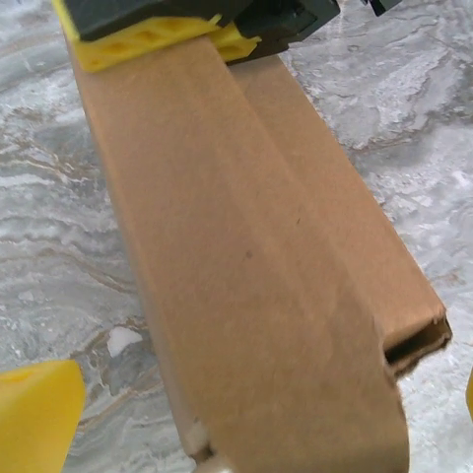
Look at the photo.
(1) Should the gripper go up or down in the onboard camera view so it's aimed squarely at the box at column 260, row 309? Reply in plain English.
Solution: Up in the wrist-cam view.
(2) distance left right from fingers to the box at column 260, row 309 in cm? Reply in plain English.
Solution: Best guess: 0.3 cm to the left.
